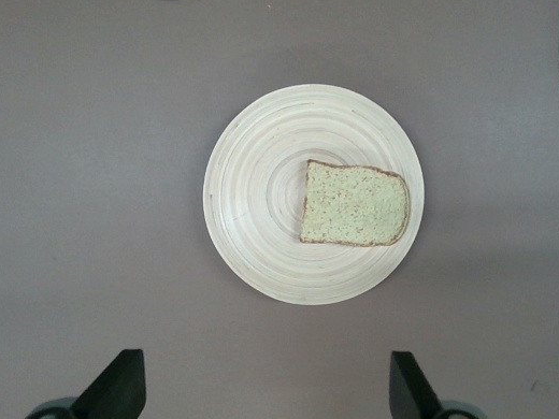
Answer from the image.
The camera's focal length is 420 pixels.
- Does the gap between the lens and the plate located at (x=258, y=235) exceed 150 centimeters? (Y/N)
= N
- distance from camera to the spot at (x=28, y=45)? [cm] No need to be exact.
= 62
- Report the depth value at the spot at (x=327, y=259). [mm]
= 593
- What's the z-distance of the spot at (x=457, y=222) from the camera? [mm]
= 601
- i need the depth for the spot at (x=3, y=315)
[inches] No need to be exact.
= 26
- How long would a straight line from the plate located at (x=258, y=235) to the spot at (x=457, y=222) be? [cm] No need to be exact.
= 29
